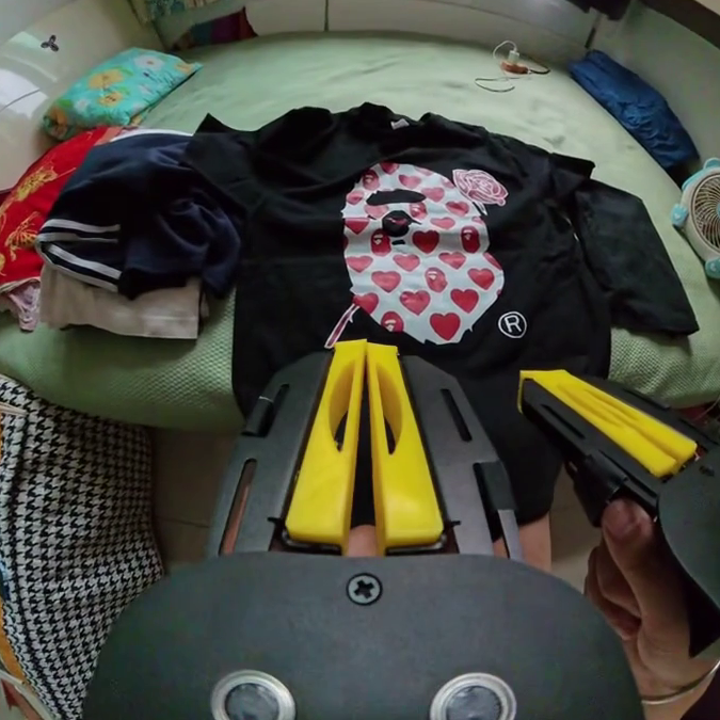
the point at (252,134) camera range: 44.0 cm
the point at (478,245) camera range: 40.4 cm
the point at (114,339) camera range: 35.8 cm
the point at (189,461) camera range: 72.8 cm
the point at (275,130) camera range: 41.0 cm
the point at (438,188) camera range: 44.1 cm
